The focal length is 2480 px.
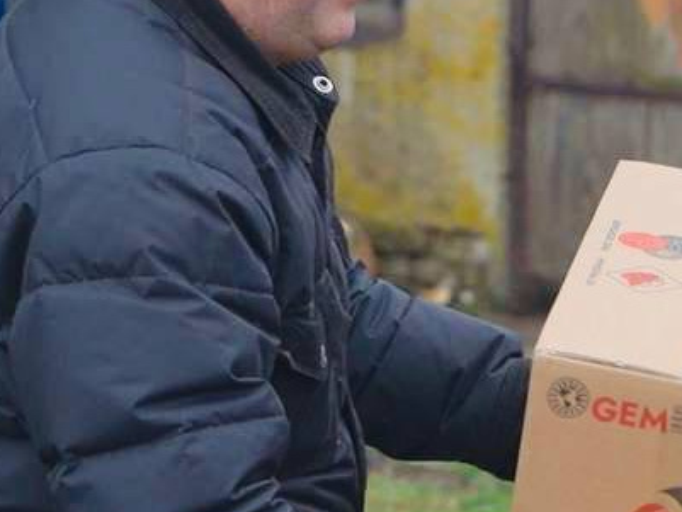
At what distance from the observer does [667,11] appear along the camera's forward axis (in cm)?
1036

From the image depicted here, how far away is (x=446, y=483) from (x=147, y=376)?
541 cm

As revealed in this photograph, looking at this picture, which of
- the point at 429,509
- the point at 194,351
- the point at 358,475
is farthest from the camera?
the point at 429,509

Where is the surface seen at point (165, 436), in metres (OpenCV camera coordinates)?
(-0.14, 0.15, 2.06)

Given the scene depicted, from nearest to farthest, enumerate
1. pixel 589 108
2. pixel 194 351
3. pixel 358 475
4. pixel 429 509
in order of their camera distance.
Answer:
pixel 194 351, pixel 358 475, pixel 429 509, pixel 589 108

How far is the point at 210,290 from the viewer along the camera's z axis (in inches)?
82.8

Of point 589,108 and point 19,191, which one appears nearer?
point 19,191

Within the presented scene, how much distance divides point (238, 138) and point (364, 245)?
8664 millimetres

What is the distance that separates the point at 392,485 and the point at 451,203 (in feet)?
12.7

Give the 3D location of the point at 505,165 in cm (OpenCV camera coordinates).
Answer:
(73, -40, 1093)

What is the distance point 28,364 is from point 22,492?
0.18 m

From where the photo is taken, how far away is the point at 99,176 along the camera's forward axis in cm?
210

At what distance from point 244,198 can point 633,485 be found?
1.51 feet

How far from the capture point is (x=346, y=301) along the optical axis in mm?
2509

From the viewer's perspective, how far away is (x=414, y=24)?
436 inches

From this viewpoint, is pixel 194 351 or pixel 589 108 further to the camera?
pixel 589 108

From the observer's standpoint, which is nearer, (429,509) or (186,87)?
(186,87)

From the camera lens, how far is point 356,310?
2.72m

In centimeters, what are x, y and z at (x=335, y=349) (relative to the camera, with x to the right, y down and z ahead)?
(0, 9, 239)

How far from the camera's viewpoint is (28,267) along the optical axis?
2.10 metres

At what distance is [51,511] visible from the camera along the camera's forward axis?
2218 mm

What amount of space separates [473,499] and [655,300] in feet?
15.9

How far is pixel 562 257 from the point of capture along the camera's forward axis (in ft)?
35.4
